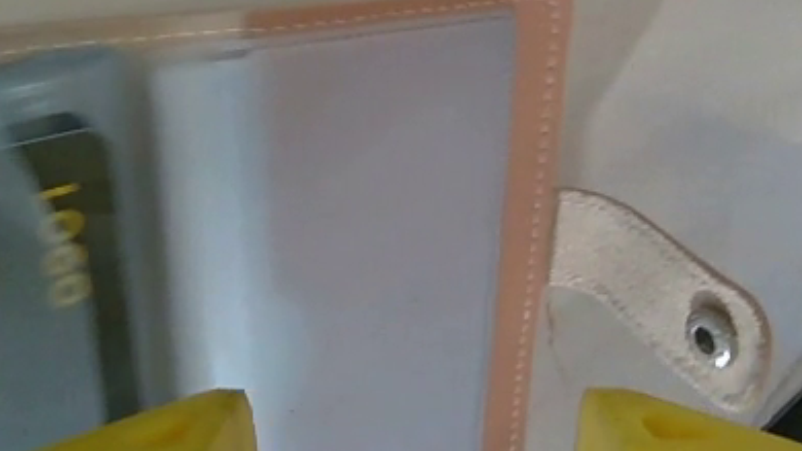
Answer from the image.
Q1. Answer false or true: in the wrist camera view, the gripper is to the left of the short strap @ 663,299.
A1. True.

Q2. In a camera coordinate system whose z axis points into the scene, would the short strap @ 663,299 sit at a higher z than the dark card @ 62,254?
A2. Yes.

Q3. If the camera image were flipped horizontally, on which side of the dark card @ 62,254 would the short strap @ 663,299 appear, left or right?
A3. Left.

Q4. With view-space z negative in front of the camera, would the dark card @ 62,254 or the short strap @ 663,299 have a z of smaller magnitude? Answer the short strap @ 663,299 or the dark card @ 62,254.
A4. The dark card.

Q5. If I flick the dark card @ 62,254 sideways toward whichever left-or-right border of the image is farthest, does it go left or right?
A5. Right.

